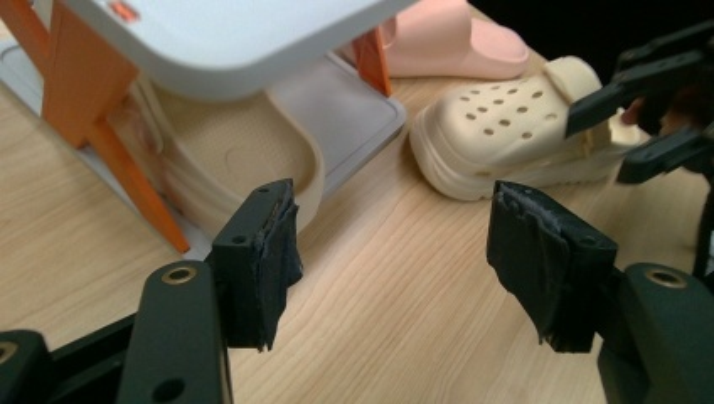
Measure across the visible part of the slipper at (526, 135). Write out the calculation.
Real size: about 10.6 cm
Edge pixels: (511, 81), (541, 186)
Apparent size = sqrt((541 - 511)^2 + (186 - 81)^2) = 109 px
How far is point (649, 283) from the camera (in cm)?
6.3
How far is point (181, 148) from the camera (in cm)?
20.5
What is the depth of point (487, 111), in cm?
30.5
